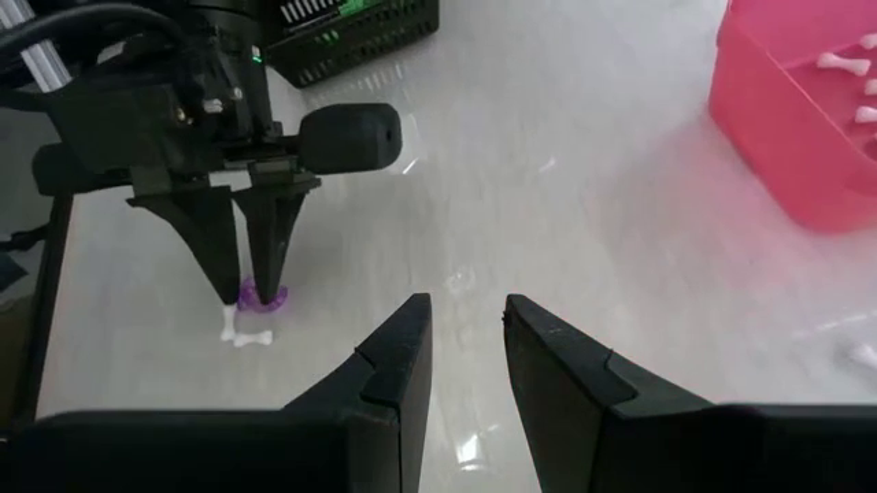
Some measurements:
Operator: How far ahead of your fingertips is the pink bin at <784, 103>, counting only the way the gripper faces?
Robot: 0.123 m
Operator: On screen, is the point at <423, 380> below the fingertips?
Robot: Yes
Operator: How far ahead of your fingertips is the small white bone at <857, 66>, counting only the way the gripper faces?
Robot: 0.186 m
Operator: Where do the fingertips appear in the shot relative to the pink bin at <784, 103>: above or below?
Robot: Below
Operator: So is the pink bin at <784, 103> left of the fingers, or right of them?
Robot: Right
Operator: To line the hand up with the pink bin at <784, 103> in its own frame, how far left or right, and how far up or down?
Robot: Right 0.153 m, up 0.045 m
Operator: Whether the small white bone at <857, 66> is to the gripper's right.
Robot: Yes
